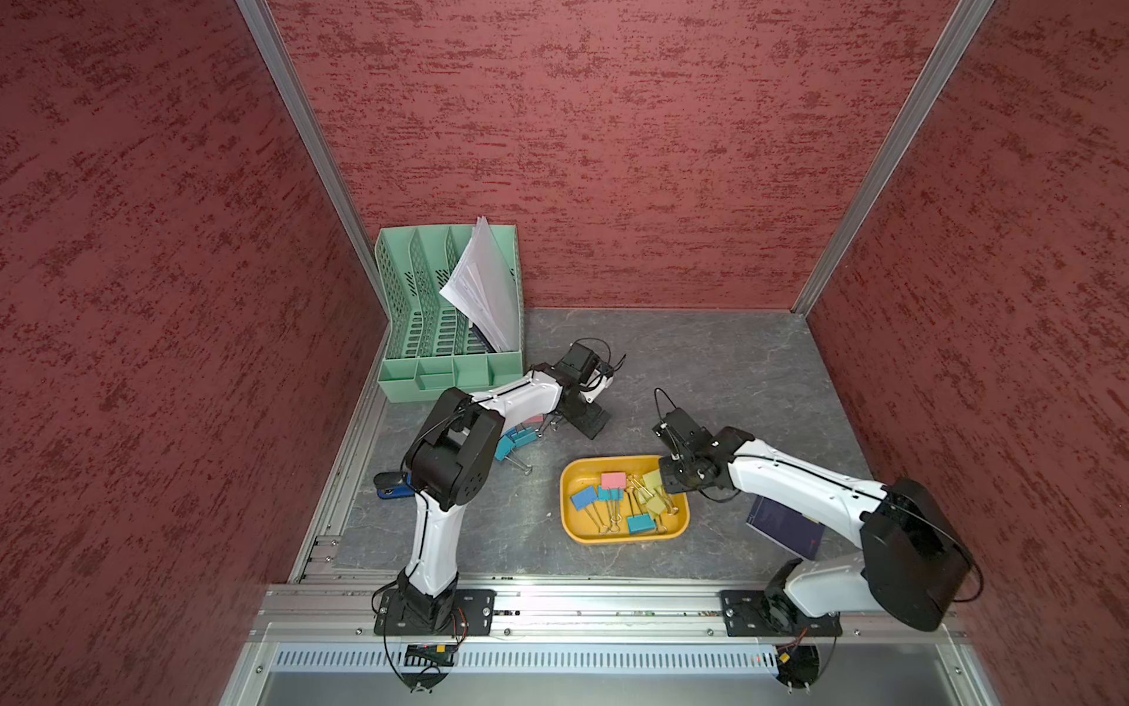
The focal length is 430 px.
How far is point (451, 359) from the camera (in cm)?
101.0
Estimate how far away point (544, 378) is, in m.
0.709
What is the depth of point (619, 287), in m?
1.212
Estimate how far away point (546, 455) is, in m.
0.951
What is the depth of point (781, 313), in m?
1.231
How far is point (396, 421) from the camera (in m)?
1.006
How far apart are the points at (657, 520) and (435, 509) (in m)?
0.475
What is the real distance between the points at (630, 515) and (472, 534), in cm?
31.7
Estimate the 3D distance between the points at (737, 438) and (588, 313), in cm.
68.8
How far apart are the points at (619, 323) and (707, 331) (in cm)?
24.7
